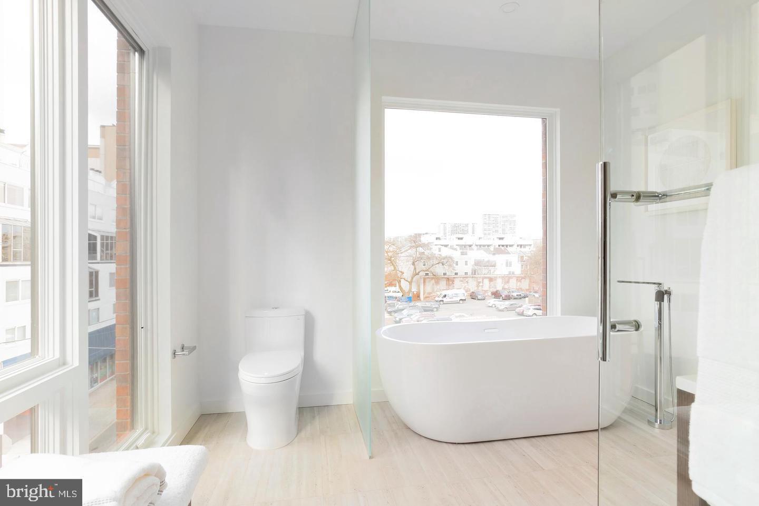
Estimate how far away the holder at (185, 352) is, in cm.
219.4
